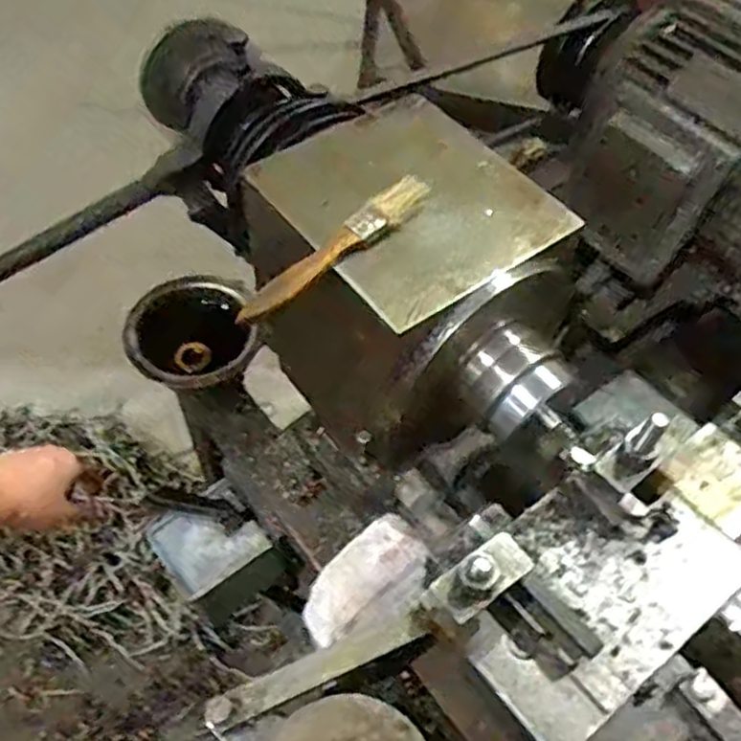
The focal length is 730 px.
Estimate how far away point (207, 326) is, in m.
0.704
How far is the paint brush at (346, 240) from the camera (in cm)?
44.9
